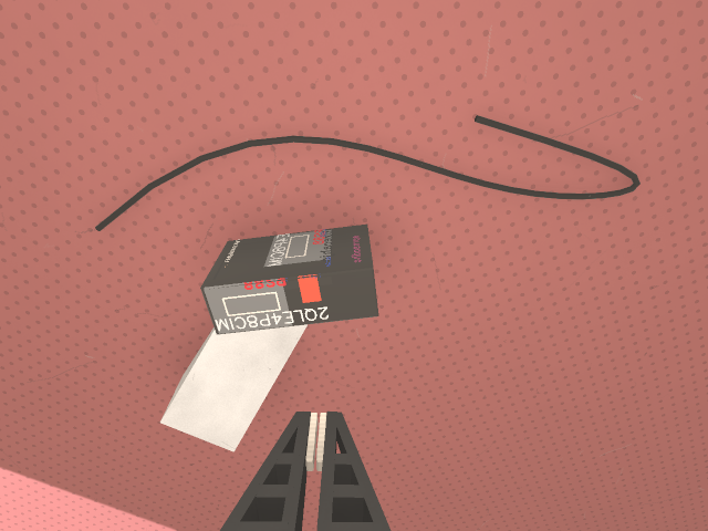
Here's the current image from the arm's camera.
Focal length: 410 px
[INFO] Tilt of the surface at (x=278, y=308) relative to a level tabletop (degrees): 0
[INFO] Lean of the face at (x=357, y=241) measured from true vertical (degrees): 0
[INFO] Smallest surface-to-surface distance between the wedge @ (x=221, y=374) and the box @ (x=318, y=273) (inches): 0.2
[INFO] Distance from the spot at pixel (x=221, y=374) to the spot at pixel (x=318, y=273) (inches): 4.6
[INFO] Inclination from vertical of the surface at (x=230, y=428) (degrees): 65
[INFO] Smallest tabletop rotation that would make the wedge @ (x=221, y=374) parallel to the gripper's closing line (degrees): 56
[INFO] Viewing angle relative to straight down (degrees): 28
